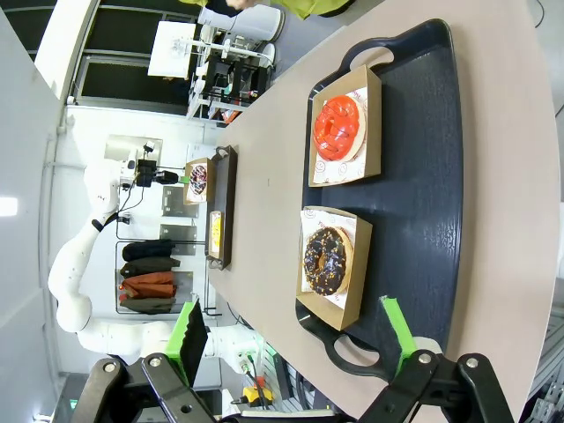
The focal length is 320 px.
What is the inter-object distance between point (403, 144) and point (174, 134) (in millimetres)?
4491

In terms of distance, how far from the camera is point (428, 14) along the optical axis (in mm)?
300

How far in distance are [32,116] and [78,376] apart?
11.437 feet

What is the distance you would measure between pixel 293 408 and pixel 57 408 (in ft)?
13.064

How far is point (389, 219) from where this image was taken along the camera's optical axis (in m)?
0.361

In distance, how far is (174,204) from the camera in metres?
4.302

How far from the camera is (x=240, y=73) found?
10.639 feet

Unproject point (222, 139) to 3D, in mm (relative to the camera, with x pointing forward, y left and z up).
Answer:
(1159, 227, 295)

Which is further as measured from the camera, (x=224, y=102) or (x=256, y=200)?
(x=224, y=102)

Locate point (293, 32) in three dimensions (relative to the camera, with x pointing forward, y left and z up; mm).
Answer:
(2769, -104, 1822)

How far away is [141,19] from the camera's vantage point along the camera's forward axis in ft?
13.712

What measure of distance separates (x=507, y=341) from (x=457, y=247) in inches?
4.00

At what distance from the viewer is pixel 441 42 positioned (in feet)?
0.926

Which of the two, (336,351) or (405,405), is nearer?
(405,405)

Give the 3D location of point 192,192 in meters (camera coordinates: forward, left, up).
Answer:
(1.016, 0.296, 0.085)

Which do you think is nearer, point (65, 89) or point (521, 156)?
point (521, 156)

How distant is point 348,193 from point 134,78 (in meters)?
4.989

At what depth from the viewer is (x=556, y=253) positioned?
0.603 ft

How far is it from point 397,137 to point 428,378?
321 millimetres

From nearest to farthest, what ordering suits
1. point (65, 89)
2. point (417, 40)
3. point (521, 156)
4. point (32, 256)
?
point (521, 156) → point (417, 40) → point (32, 256) → point (65, 89)

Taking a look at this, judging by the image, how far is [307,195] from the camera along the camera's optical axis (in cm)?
50.0

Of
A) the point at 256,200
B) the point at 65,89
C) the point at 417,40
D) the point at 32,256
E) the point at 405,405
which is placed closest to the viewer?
the point at 405,405

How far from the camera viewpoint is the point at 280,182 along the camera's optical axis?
65.2 cm
